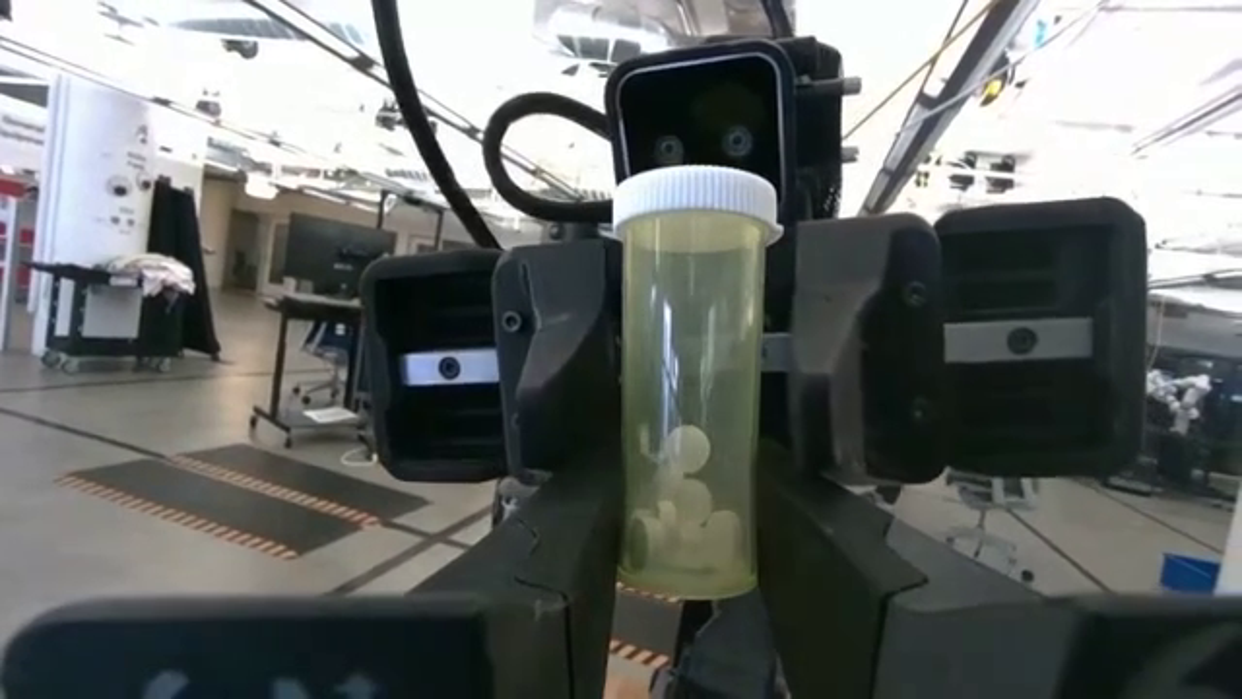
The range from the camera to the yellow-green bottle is 3.7 inches.
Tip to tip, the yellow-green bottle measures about 2.5 inches.
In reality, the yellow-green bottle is 0.8 inches wide.
